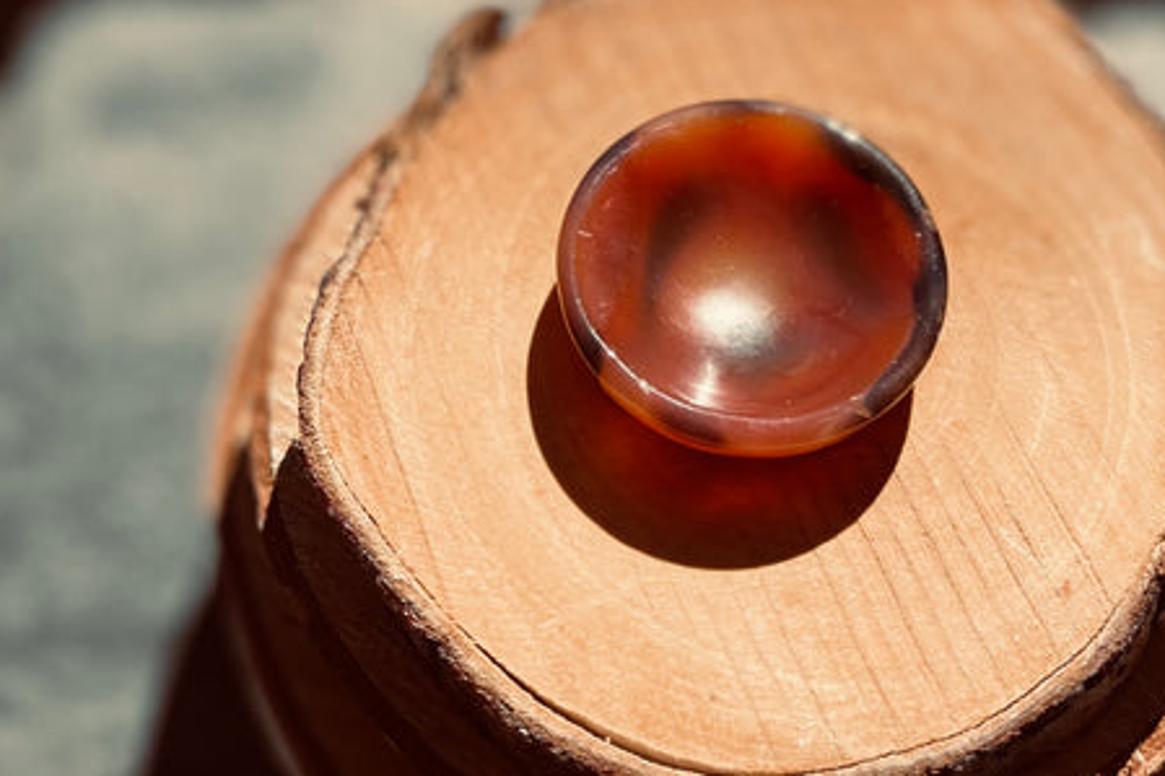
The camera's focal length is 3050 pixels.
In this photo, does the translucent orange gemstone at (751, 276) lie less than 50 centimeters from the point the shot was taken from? yes
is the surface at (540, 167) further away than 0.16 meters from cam yes
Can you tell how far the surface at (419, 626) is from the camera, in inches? 10.1 inches
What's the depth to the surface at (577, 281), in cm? 26.9 centimeters
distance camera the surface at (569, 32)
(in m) 0.296 meters
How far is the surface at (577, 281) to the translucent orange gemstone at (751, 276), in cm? 1.8 centimeters
